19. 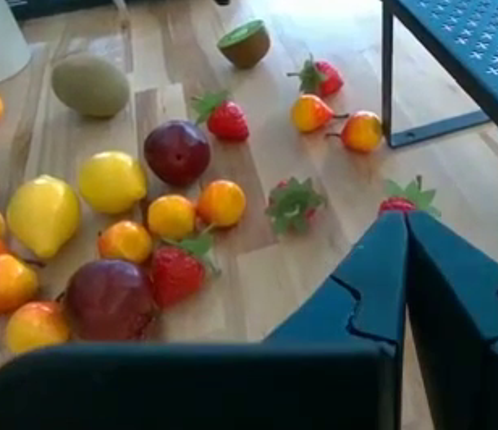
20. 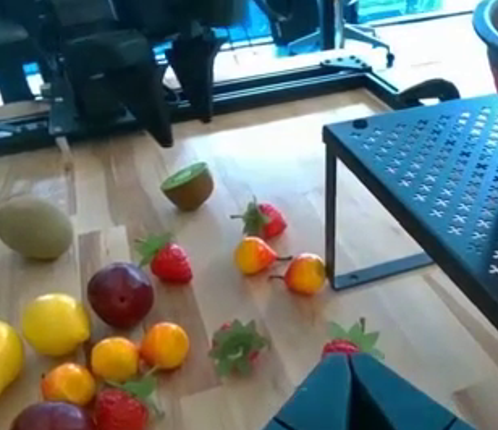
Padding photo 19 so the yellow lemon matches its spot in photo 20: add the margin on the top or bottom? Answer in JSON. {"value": "top"}
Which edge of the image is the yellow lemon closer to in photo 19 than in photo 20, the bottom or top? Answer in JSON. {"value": "top"}
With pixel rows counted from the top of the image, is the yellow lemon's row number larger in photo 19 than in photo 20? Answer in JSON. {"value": "no"}
